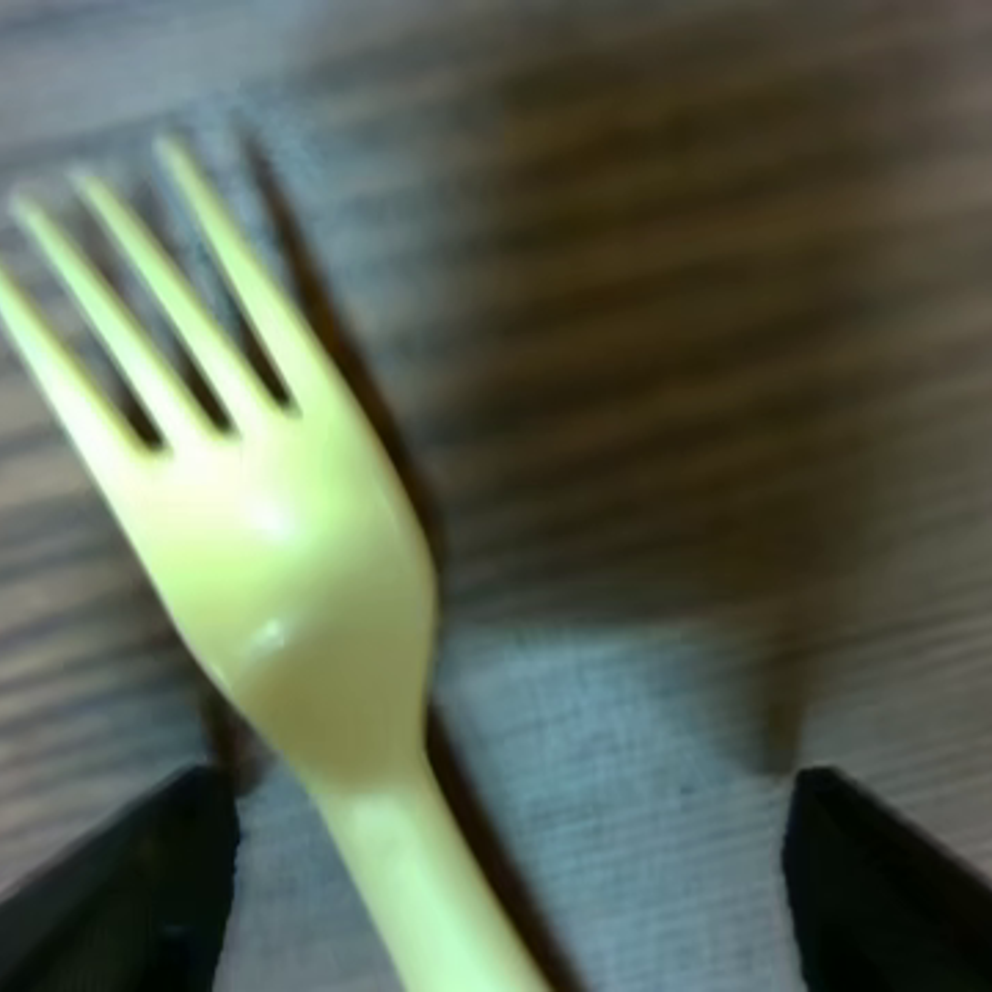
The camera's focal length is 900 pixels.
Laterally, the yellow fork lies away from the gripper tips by 0.02 meters to the left.
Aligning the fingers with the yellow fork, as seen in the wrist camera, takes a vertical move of 0.04 meters up.
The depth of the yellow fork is 0.08 meters.
